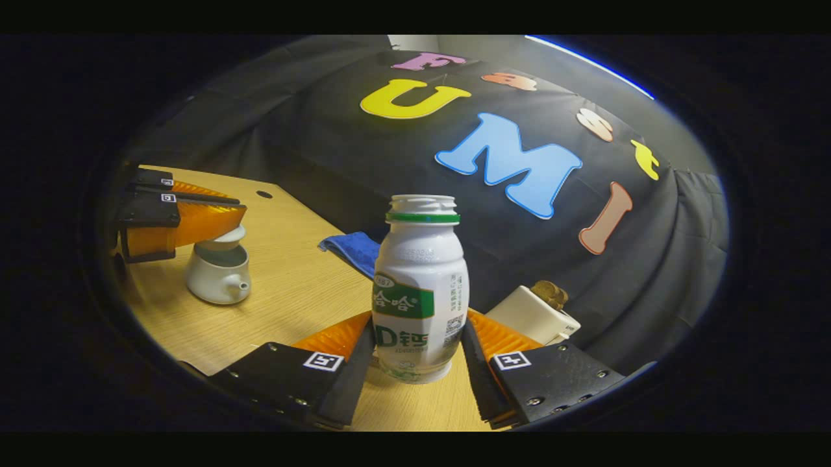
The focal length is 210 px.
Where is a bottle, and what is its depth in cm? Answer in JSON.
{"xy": [419, 287], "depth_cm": 9.6}
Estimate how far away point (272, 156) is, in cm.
54.8
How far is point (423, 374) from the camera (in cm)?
11.1
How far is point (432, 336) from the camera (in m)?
0.103
